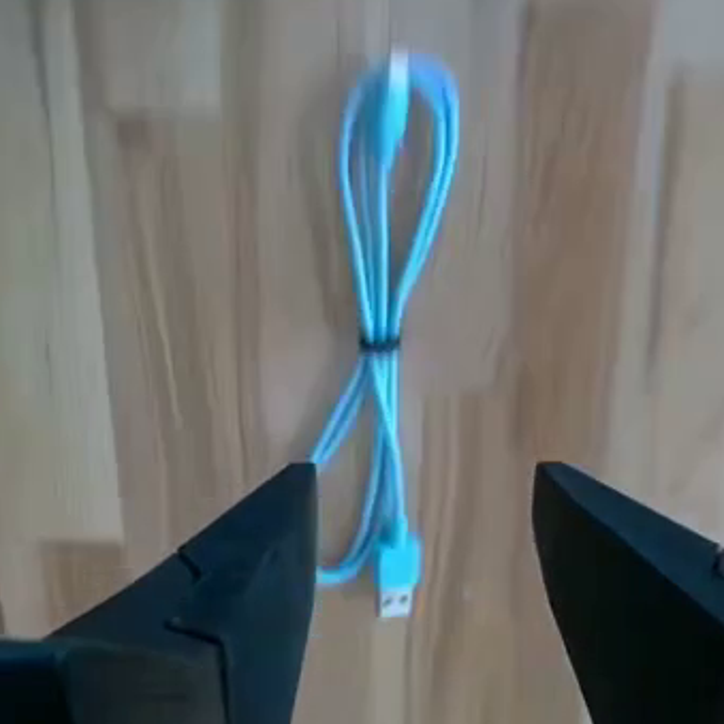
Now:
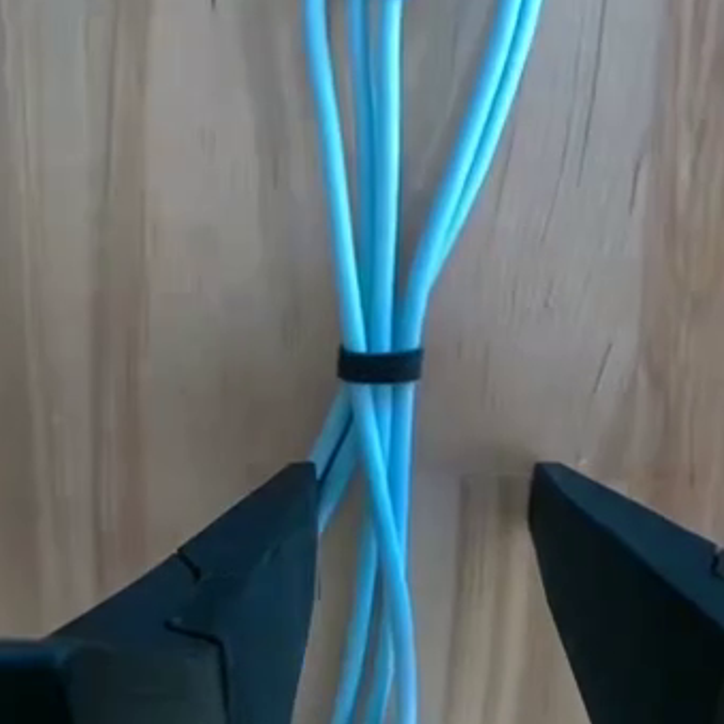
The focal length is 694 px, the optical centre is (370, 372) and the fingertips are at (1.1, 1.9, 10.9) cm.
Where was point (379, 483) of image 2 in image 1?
[380, 400]
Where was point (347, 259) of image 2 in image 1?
[362, 289]
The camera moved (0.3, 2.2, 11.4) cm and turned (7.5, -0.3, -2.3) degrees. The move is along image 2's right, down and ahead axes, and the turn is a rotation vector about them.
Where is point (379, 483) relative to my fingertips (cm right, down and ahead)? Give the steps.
Same point in image 1: (380, 400)
Lens distortion: small, but the shift is too small to rely on once the turn is undone
Depth by eye ≈ 10.7 cm
Right of the camera = (x - centre x) · depth / focal length = (379 - 370) · 10.7 / 694 = 0.1 cm
Down from the camera = (y - centre y) · depth / focal length = (483 - 372) · 10.7 / 694 = 1.7 cm
From the fingertips = (right, down, depth) - fingertips = (0.1, 1.7, 10.7) - (1.1, 1.9, 10.9) = (-1.0, -0.2, -0.2) cm
Is that point where the fingertips would close? yes
